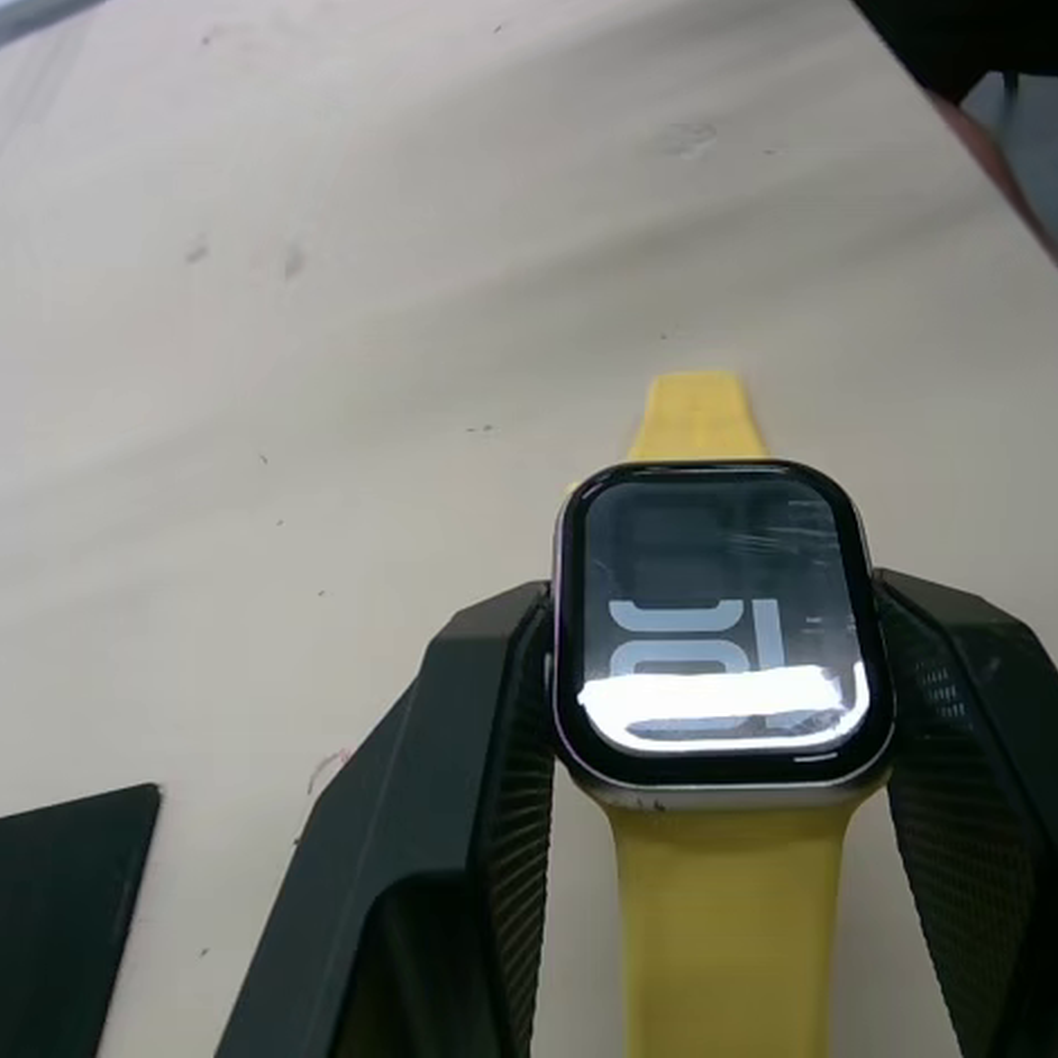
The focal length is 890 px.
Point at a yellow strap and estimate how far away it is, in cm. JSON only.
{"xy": [726, 890], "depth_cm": 8.4}
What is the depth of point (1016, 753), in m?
0.06
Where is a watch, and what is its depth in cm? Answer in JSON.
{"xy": [722, 670], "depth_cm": 8.6}
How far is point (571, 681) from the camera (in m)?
0.09
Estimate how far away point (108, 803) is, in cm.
21.7
